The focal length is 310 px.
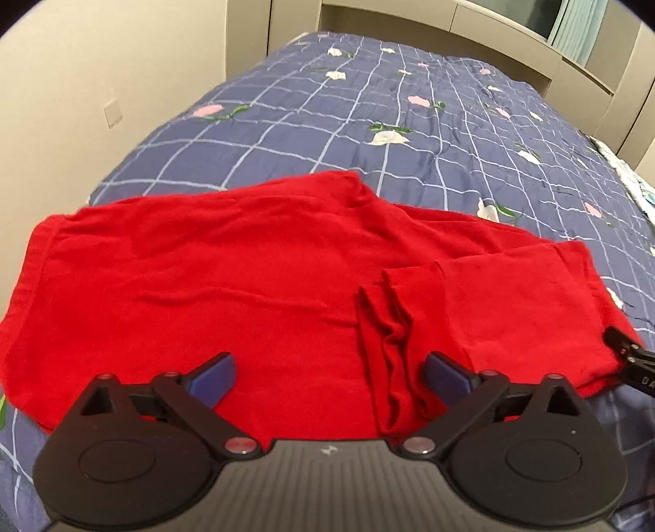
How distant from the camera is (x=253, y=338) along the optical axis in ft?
0.522

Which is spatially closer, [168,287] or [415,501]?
[415,501]

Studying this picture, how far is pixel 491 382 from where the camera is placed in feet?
0.284

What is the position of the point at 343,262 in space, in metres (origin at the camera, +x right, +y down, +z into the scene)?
(0.008, -0.014, 0.196)

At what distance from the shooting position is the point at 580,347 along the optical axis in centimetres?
17.6

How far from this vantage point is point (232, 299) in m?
0.170

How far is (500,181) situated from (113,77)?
1.227m

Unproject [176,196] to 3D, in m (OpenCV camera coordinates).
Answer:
(-0.111, -0.063, 0.192)

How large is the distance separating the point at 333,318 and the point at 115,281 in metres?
0.141

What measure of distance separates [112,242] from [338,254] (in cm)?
15.7

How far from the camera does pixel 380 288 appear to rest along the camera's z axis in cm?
18.1

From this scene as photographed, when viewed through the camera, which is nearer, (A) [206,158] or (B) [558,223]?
(A) [206,158]

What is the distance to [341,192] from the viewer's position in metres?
0.218

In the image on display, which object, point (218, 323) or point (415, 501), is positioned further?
point (218, 323)

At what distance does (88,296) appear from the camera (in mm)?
143

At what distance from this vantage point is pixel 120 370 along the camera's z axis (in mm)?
133

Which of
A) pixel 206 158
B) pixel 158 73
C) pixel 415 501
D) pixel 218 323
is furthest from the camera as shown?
pixel 158 73

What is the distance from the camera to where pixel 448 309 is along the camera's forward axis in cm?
18.0

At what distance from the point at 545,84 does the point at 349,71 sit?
1.519m

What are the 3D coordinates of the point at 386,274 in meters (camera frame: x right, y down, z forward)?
(0.034, -0.006, 0.184)

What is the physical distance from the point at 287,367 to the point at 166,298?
0.277 feet

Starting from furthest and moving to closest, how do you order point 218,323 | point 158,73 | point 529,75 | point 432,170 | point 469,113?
point 529,75
point 158,73
point 469,113
point 432,170
point 218,323

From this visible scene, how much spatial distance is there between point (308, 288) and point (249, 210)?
67mm
